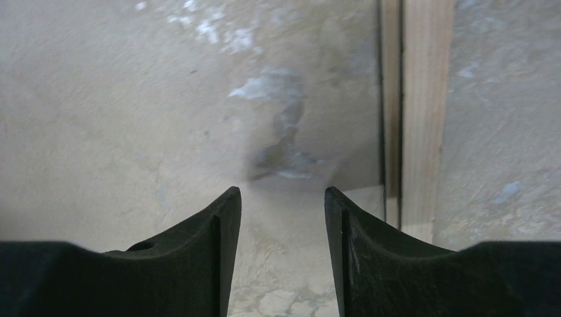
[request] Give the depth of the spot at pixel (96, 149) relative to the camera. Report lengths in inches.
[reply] 6.3 inches
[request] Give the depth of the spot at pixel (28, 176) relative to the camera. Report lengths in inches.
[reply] 7.1 inches
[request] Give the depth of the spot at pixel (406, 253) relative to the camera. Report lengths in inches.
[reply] 2.6 inches
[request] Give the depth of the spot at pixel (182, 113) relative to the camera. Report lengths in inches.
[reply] 5.5 inches
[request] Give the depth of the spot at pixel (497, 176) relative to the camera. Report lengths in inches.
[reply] 5.4 inches
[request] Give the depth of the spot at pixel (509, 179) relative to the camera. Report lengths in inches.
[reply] 5.4 inches
